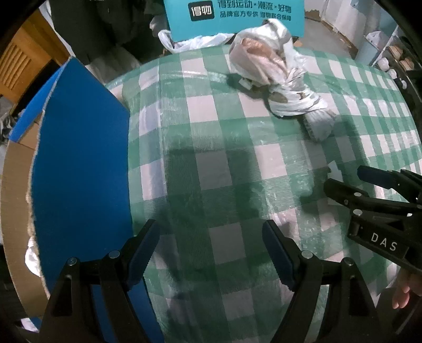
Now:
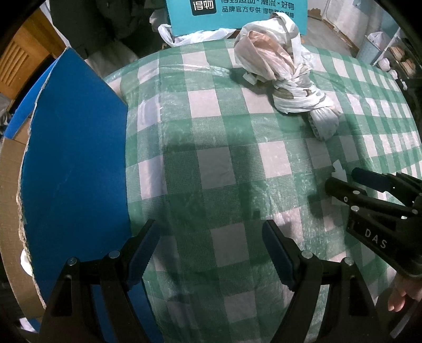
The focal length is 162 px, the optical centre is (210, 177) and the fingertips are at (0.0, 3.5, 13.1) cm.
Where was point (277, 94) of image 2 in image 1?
[272, 98]
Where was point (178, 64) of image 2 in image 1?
[178, 70]
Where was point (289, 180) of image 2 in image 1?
[284, 181]
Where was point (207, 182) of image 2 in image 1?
[205, 183]
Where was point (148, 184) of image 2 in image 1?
[149, 185]
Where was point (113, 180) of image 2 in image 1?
[117, 182]
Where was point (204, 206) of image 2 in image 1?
[203, 206]
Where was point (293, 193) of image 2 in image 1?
[289, 193]
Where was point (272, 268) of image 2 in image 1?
[271, 267]
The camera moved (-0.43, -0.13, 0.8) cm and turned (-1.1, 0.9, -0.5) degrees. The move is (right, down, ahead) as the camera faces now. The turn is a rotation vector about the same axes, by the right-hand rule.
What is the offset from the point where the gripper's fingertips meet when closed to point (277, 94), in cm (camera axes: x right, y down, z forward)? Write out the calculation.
Match in image 1: (272, 98)
Lens distortion: too large to triangulate
Depth ≈ 13.6 cm
Right of the camera ≈ 6.7 cm
Down from the camera ≈ -8.3 cm
Offset = (right, down, depth) − fingertips = (6.7, -8.3, 13.6) − (0.0, 3.5, 13.1) = (6.7, -11.8, 0.5) cm
Between the fingers? no
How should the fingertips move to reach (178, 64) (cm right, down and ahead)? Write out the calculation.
Match in image 1: (178, 70)
Lens distortion: too large to triangulate
Depth ≈ 15.8 cm
Right of the camera ≈ -3.8 cm
Down from the camera ≈ -13.8 cm
Offset = (right, down, depth) − fingertips = (-3.8, -13.8, 15.8) − (0.0, 3.5, 13.1) = (-3.8, -17.3, 2.7) cm
Between the fingers? no
